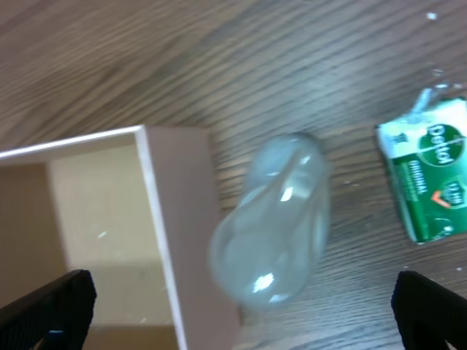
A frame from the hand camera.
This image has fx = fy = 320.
Question: Side of the soap near [437, 182] with respect to the end effector: left or right?
Answer: It's right for the soap near [437, 182].

Question: If the hand keeps moving straight where it points, how far until the fingertips are level with the soap near [437, 182] in cm?
Answer: About 11.5 cm.

